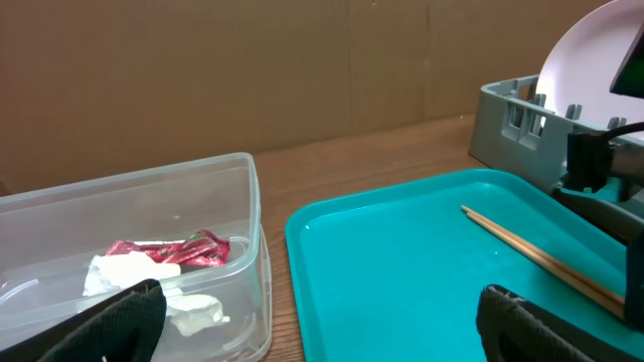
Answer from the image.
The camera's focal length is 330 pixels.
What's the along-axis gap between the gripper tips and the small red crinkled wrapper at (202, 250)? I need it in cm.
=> 19.4
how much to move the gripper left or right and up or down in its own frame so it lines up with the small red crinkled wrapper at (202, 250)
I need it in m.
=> left: 0.121 and down: 0.136
